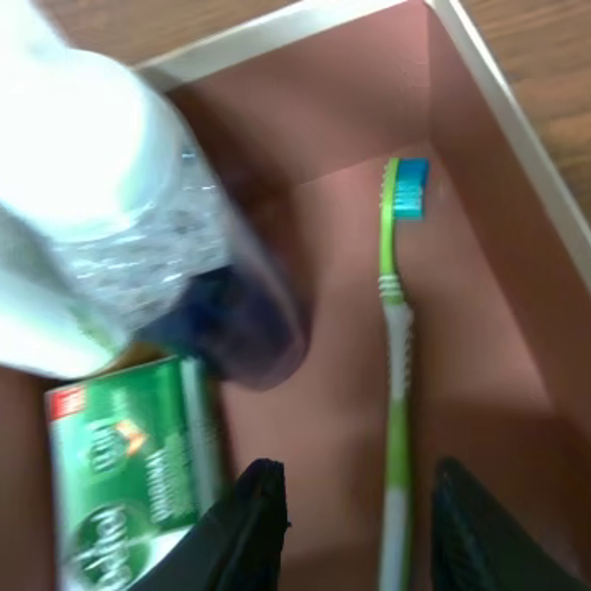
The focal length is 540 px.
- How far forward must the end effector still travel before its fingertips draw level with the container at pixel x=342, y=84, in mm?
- That'd be 135 mm.
